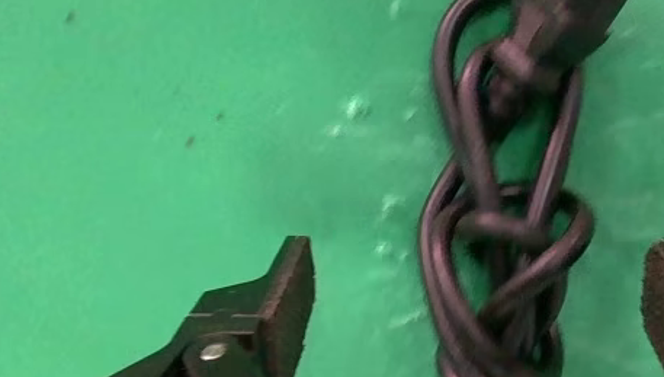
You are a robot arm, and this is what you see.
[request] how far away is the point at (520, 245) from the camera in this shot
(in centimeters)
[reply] The camera is separated from the point at (520, 245) by 14.6 centimetres.
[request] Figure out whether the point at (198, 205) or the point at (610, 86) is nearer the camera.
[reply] Of the point at (610, 86) and the point at (198, 205), the one in front from the camera's view is the point at (610, 86).
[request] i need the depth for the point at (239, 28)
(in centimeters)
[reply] Measured from the camera, the point at (239, 28) is 17.2 centimetres away.
